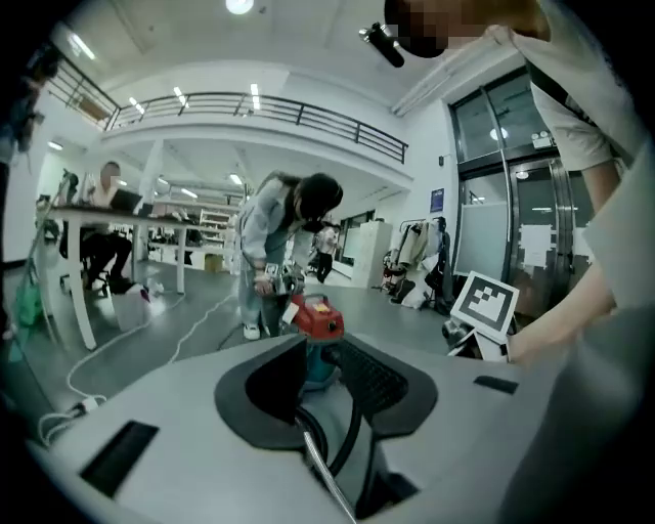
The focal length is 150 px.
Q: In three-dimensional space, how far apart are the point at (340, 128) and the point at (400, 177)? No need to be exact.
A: 1.6 meters.
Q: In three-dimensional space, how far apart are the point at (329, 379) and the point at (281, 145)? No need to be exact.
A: 3.1 meters.
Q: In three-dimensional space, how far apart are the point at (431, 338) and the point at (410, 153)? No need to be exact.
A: 3.8 meters.
